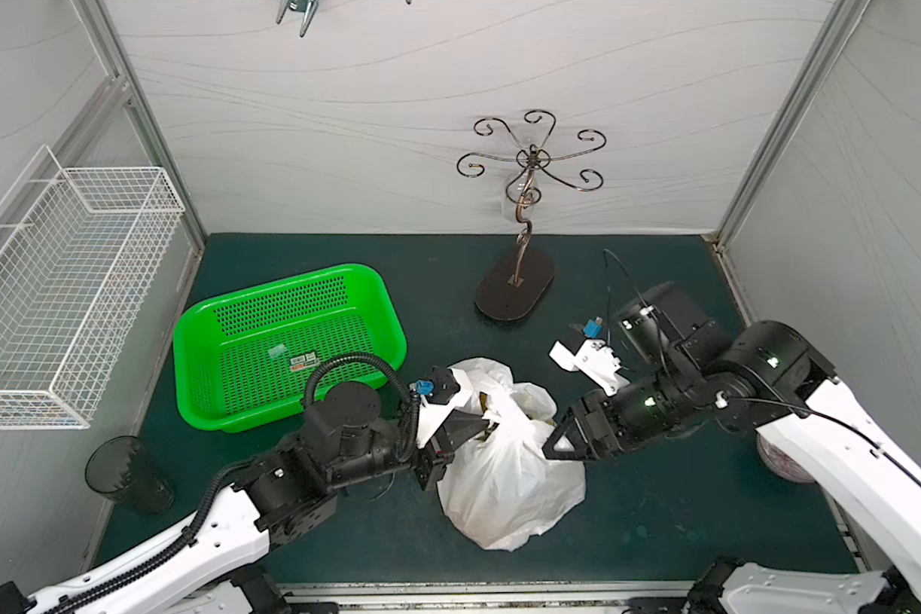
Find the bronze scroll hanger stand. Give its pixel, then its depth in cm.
(516, 282), 113.1 cm
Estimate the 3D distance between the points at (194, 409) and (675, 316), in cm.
73.2
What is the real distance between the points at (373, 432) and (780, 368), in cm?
36.9
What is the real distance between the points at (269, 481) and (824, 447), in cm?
48.2
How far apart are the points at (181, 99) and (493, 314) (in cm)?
69.9
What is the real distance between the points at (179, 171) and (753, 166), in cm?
116.5
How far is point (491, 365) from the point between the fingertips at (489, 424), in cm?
8.5
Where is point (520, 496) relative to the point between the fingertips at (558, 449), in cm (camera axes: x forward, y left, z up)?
4.1, 3.8, -7.0
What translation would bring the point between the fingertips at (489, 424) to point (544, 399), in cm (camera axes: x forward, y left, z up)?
5.1, -7.7, 2.0
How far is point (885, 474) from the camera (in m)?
0.412
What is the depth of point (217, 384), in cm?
99.2
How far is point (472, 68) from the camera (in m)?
0.964
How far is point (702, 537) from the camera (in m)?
0.833
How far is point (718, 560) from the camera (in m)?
0.702
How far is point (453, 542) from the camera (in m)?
0.827
